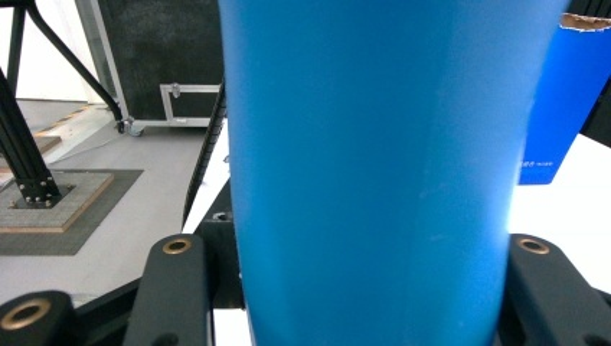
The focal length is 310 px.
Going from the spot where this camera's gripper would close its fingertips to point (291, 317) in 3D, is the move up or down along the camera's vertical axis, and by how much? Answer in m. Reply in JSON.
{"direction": "down", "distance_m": 0.021}

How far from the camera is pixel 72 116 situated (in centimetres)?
237.6

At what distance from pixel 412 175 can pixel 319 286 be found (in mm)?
25

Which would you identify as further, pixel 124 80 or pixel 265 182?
pixel 124 80

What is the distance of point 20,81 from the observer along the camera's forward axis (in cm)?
252.4

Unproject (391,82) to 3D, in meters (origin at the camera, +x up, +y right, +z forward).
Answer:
(0.012, 0.011, 0.041)

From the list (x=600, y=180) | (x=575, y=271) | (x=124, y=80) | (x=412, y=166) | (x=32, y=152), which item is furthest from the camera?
(x=124, y=80)

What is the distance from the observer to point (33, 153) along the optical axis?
1.29 meters

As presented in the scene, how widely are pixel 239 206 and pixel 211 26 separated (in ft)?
5.88

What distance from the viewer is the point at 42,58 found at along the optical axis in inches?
95.36

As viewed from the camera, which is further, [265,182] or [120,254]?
[120,254]

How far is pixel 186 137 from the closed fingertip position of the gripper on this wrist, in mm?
2133

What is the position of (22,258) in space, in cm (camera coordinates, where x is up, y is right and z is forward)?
(-32.1, -104.9, 115.5)

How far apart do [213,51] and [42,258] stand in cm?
120.9

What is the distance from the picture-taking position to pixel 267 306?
62 millimetres

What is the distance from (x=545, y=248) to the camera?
0.07m

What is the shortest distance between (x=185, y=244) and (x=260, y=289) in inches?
1.06

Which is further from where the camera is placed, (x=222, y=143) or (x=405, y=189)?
(x=222, y=143)

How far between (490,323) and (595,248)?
11.17 inches

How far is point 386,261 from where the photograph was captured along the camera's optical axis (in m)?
0.05

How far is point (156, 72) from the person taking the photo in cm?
175.6

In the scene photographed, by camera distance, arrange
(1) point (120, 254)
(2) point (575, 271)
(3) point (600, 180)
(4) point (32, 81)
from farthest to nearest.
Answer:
(4) point (32, 81)
(1) point (120, 254)
(3) point (600, 180)
(2) point (575, 271)

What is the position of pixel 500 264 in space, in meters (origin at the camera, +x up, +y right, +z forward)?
(-0.018, 0.038, 0.060)

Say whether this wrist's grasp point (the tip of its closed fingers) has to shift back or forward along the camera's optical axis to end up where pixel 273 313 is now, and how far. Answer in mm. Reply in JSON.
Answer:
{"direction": "back", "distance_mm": 51}

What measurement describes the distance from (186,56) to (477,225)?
1895 millimetres

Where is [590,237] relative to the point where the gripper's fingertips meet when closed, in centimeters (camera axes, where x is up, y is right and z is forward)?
(-5.0, 23.8, 15.7)

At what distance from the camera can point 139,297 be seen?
58 mm
